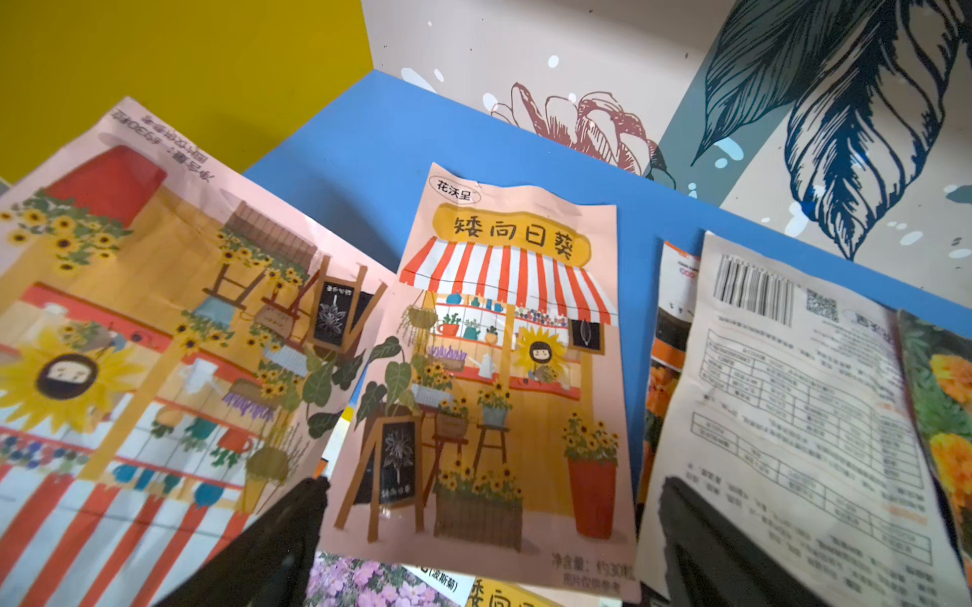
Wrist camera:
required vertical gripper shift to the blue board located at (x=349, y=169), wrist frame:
up: 6.2 cm
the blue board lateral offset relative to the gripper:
left: 8.6 cm
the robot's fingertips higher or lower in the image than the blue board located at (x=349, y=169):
lower
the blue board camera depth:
20.7 cm
